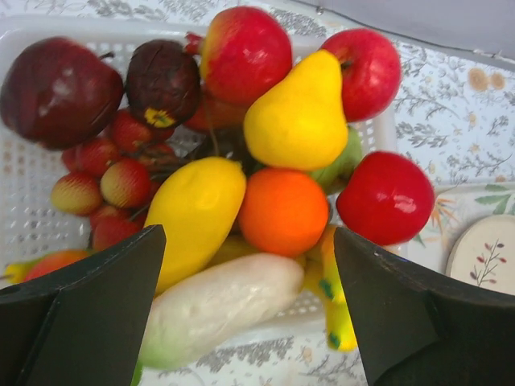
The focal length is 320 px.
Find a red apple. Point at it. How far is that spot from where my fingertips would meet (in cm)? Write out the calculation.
Where the fingertips would meet: pixel (248, 234), depth ≈ 14.9 cm
Red apple: pixel (368, 58), depth ≈ 24.9 cm
Forward = object depth - fingertip depth = 24.9 - 14.9 = 10.0 cm
Right of the fingertips ≈ 9.5 cm
Down from the fingertips ≈ -12.7 cm
Straight-line distance = √(forward² + right² + down²) = √(10.0² + 9.5² + (-12.7)²) = 18.7 cm
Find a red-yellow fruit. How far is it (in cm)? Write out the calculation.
Pixel: (76, 195)
Edges: (76, 171), (76, 215)
Size in pixels = 215 - 171 = 44 px
Real size ≈ 3.6 cm
Distance from the camera = focal length × real size / size in pixels = 320 × 3.6 / 44 = 26.2 cm
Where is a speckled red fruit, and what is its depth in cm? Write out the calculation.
Pixel: (385, 204)
Edges: (351, 177), (426, 223)
Size in pixels = √((426 - 351)² + (223 - 177)²) = 88 px
Real size ≈ 6.6 cm
Distance from the camera = focal length × real size / size in pixels = 320 × 6.6 / 88 = 24.0 cm
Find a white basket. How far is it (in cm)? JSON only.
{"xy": [36, 229], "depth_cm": 25.8}
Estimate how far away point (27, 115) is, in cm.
21.3
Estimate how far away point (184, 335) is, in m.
0.195
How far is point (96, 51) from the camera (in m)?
0.254
